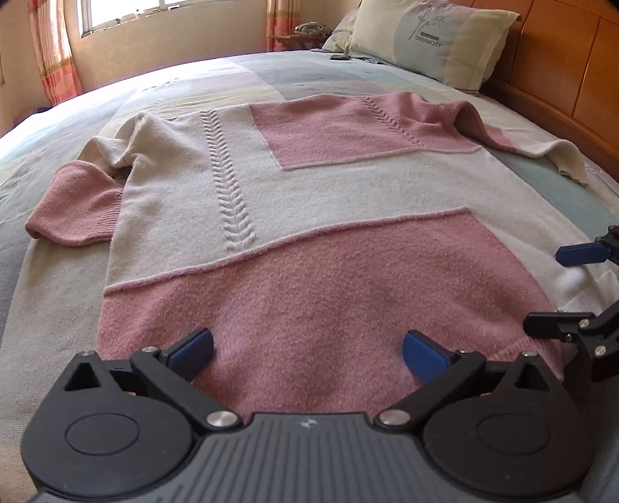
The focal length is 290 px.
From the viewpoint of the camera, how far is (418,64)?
804mm

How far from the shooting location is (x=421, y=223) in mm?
217

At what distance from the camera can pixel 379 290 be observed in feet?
0.563

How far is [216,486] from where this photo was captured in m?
0.038

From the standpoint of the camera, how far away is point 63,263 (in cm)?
18.2

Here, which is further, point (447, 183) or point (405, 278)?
point (447, 183)

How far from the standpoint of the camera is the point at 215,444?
0.050 meters

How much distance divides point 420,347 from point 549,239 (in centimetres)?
21.9

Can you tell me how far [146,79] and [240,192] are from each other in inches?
39.67

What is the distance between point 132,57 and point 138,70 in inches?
5.36

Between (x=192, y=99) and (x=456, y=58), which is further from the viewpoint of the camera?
(x=456, y=58)

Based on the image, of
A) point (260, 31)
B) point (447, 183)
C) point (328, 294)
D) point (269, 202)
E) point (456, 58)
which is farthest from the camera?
point (260, 31)

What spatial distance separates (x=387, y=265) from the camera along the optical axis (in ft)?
0.610

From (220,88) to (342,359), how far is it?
0.633 meters

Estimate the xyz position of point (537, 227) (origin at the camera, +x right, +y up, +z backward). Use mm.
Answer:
(228, 27, -228)

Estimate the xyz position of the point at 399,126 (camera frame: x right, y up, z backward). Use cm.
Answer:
(12.4, 17.3, -36.5)

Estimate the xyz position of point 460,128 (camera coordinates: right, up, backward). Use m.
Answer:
(0.238, 0.198, -0.393)

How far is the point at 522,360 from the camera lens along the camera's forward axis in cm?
7.3

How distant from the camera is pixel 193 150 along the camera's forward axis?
29.4cm

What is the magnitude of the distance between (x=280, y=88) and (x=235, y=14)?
2096 mm

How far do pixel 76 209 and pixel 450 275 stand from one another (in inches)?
12.88

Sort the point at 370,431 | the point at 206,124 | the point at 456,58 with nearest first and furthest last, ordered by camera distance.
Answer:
the point at 370,431 < the point at 206,124 < the point at 456,58

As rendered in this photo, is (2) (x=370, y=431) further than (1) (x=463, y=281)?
No
